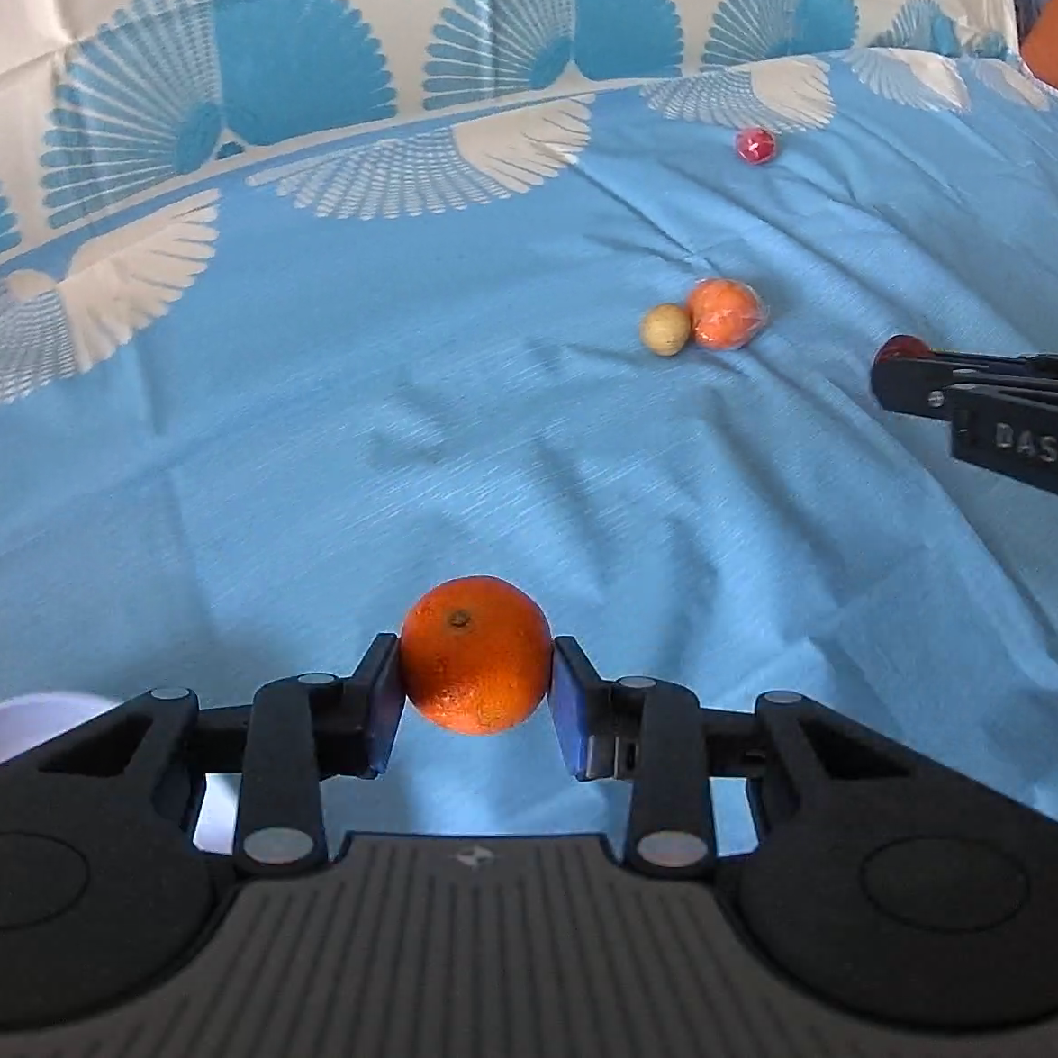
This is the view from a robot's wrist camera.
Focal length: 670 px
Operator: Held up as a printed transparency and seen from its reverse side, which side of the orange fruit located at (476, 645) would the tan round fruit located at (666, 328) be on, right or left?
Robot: left
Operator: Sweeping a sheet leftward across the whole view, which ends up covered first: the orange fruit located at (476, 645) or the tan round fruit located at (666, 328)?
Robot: the tan round fruit
